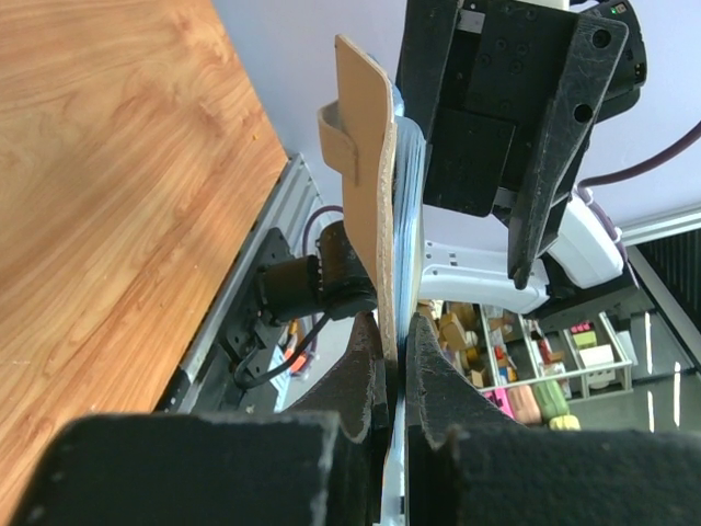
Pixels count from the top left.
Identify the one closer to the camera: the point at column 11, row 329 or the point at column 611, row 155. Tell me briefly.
The point at column 11, row 329, it seems.
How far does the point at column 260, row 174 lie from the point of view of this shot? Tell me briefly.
Around 604 mm.
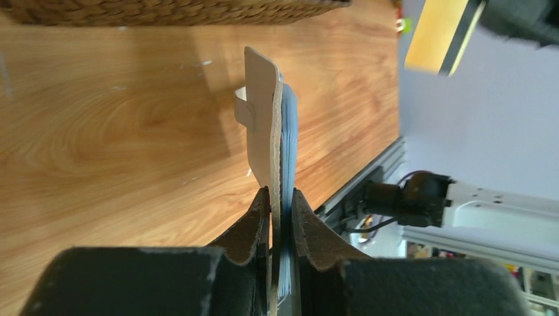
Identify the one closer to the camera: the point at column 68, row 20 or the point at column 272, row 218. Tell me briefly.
The point at column 272, row 218, it seems.
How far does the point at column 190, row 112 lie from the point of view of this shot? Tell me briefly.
Around 233 mm.
